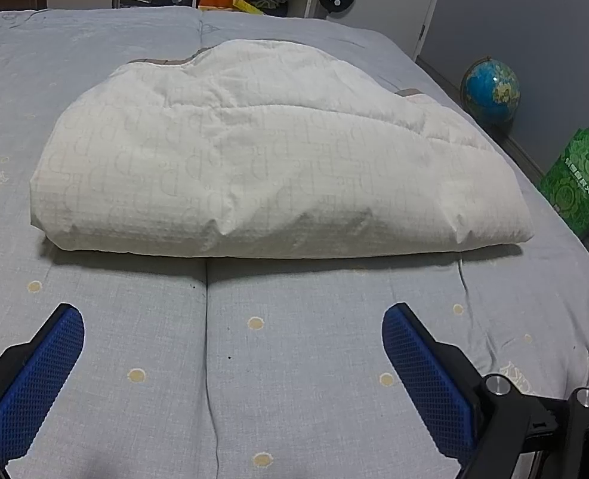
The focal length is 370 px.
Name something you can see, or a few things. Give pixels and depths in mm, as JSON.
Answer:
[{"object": "grey bed", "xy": [114, 353], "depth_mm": 235}, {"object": "puffy white folded garment", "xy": [270, 168], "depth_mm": 294}]

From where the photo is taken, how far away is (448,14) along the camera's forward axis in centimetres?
191.4

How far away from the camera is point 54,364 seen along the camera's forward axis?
8.0 centimetres

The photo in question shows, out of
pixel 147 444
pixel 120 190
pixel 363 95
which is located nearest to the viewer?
pixel 147 444

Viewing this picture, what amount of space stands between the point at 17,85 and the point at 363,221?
1.981ft

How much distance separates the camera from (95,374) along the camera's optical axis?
0.717 ft

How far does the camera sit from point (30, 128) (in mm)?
385

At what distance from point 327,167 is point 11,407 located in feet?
0.926

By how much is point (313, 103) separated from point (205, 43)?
20.97 inches

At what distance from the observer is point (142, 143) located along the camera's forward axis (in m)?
0.271

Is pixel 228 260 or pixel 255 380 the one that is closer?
pixel 255 380

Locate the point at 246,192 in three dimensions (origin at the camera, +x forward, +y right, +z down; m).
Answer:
(0.286, -0.038, -0.037)

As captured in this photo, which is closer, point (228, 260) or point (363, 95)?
point (228, 260)

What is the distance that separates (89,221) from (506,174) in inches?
18.71

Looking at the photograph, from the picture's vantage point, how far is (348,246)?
0.332 meters

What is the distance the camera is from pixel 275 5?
1.678m

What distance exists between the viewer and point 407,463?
229 mm

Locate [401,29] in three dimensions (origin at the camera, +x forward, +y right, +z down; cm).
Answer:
(209.3, 77.2, -135.8)
